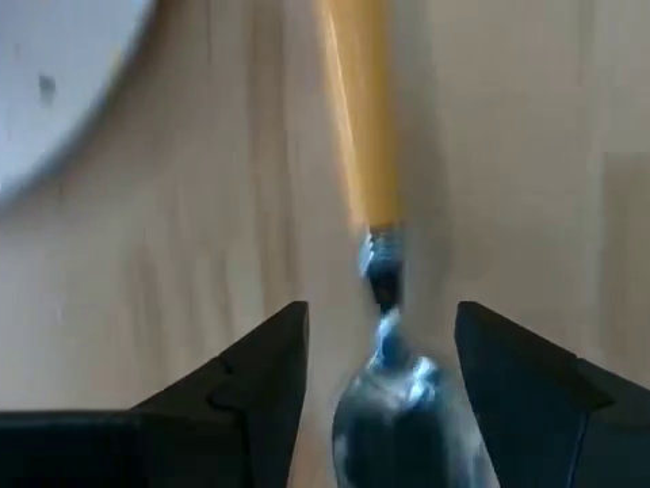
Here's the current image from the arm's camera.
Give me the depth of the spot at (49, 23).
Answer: ~4.8 inches
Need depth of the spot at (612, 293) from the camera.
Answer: ~4.7 inches
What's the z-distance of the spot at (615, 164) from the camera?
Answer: ~4.6 inches
